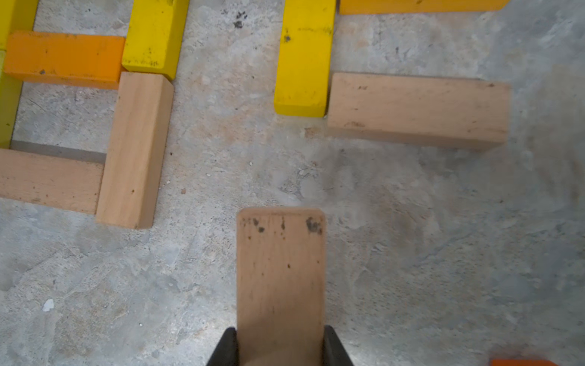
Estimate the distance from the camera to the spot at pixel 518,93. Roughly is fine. 16 cm, roughly.
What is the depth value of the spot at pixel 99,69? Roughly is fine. It's about 16 cm away.
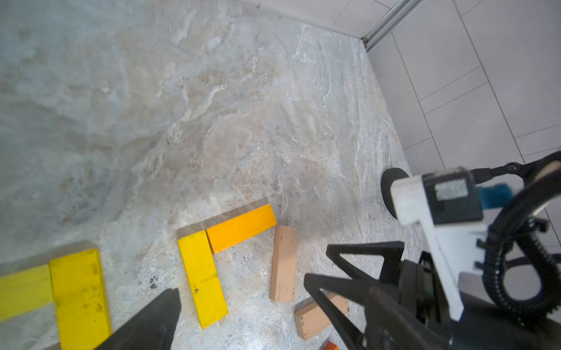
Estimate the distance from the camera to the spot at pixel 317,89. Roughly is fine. 40 cm, roughly.
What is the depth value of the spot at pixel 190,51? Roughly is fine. It's about 28 cm away.
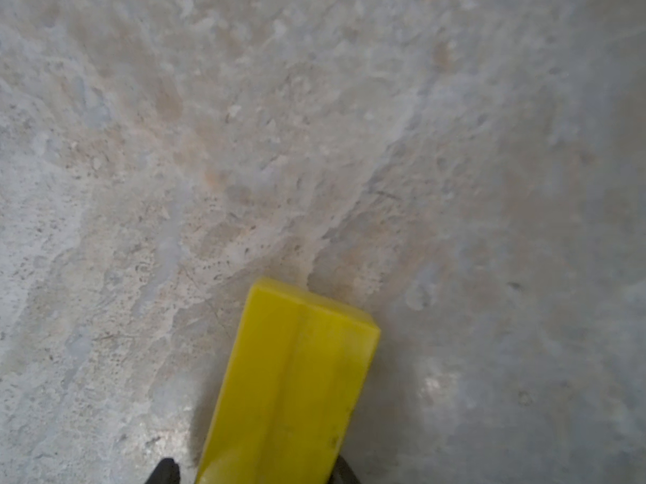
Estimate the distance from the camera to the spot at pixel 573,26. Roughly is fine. 9 cm, roughly.
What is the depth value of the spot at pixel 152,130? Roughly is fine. It's about 9 cm away.
